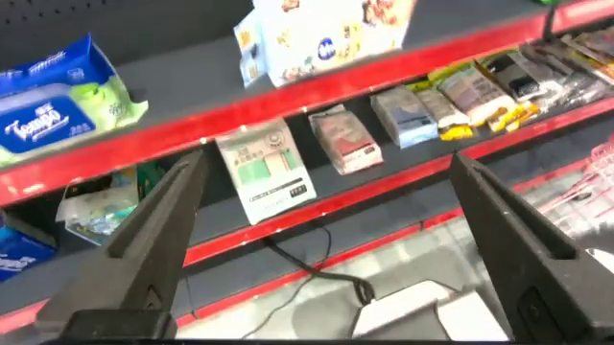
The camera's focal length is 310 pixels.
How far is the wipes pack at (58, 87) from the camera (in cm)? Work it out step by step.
True span ~ 9.3 cm
Opposite edges: (48, 57), (75, 139)
Apparent span = sqrt((75 - 48)**2 + (139 - 57)**2) = 86 px
Depth = focal length * true span / apparent span = 310 * 9.3 / 86 = 33.5 cm
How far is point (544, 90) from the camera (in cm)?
85.1
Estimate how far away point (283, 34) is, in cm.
35.9
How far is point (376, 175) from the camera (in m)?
0.809
